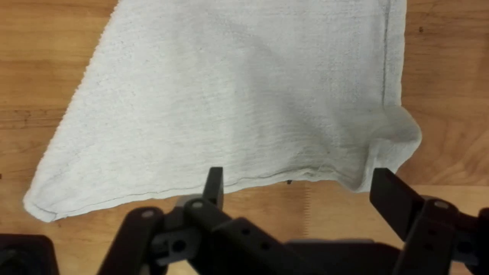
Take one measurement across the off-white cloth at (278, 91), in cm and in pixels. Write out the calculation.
True size: about 29.4 cm
Edges: (66, 112), (400, 80)
Apparent size = sqrt((400 - 66)^2 + (112 - 80)^2) = 336 px
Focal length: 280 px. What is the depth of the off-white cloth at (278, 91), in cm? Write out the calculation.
Distance = focal length * true size / apparent size = 280 * 29.4 / 336 = 24.5 cm
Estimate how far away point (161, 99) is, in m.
0.250
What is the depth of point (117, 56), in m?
0.242
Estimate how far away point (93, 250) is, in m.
0.308
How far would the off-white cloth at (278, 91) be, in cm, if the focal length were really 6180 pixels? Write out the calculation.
Distance = focal length * true size / apparent size = 6180 * 29.4 / 336 = 540.8 cm
